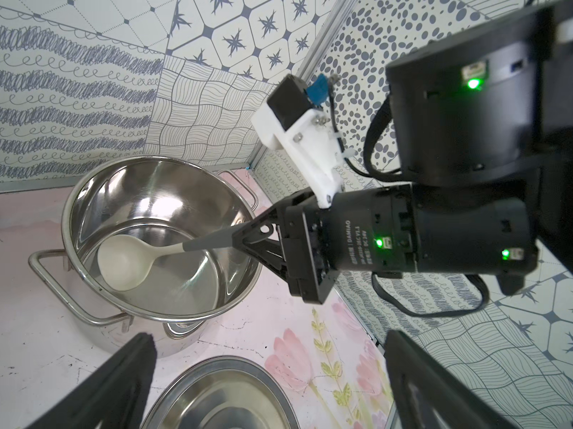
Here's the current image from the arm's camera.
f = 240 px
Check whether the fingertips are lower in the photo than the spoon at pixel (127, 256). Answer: Yes.
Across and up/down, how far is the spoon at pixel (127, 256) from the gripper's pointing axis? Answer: It's 21.0 cm to the left and 13.2 cm down.
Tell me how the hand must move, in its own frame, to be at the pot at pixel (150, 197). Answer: The TCP reaches the pot at pixel (150, 197) after a tool-frame translation of 22.2 cm to the left, 9.8 cm down and 34.9 cm forward.
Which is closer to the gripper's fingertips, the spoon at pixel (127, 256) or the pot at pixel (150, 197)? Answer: It would be the spoon.
